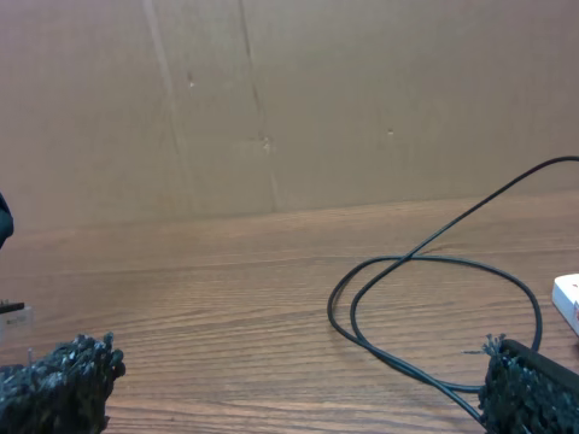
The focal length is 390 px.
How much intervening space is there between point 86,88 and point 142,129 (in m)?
0.105

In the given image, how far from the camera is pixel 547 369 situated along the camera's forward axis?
0.074 metres

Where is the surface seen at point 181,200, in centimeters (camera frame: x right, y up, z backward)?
(-18.4, 2.8, -67.4)

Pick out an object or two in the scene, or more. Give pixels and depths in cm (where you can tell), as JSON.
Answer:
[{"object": "looped cable", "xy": [450, 261]}, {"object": "brown cardboard wall", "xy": [281, 98], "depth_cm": 57.8}]

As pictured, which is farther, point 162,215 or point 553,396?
point 162,215

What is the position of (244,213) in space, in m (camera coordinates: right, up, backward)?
(-0.076, 0.005, -0.665)

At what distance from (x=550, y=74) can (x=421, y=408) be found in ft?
1.543

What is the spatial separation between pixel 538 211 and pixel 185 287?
0.471m

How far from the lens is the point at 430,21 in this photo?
505mm

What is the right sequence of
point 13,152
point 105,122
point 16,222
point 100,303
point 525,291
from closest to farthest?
point 525,291 < point 100,303 < point 105,122 < point 13,152 < point 16,222

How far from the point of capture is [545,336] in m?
0.318

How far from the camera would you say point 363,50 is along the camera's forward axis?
20.97 inches

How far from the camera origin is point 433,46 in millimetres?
515

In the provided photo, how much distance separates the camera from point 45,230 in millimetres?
750

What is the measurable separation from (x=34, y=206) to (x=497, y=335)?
0.770m

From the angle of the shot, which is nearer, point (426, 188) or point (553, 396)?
point (553, 396)

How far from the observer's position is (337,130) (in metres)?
0.582

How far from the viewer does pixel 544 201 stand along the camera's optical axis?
20.77 inches
